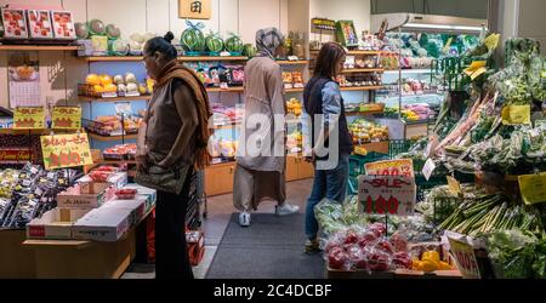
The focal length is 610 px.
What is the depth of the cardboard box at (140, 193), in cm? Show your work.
Opposite edges: (130, 183), (154, 206)
Physical size ≈ 25.4 cm
Size in pixels = √((154 - 130)² + (206 - 183)²) = 33 px
Distance from the camera = focal length × physical size / size in pixels = 610 × 25.4 / 33 = 469.5 cm
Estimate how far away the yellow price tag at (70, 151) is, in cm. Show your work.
Opposite edges: (41, 153), (90, 148)
Physical size ≈ 36.2 cm
Size in pixels = √((90 - 41)² + (153 - 148)²) = 49 px
Distance from the camera = focal length × physical size / size in pixels = 610 × 36.2 / 49 = 450.7 cm
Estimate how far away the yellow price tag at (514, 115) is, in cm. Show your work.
Opposite edges: (501, 114), (530, 114)
Physical size ≈ 15.1 cm
Size in pixels = 530 - 501 = 29 px
Distance from the camera = focal length × physical size / size in pixels = 610 × 15.1 / 29 = 317.6 cm
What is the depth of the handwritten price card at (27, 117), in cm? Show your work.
Opposite edges: (13, 117), (45, 117)
Physical size ≈ 25.0 cm
Size in pixels = 45 - 13 = 32 px
Distance from the camera = focal length × physical size / size in pixels = 610 × 25.0 / 32 = 476.6 cm
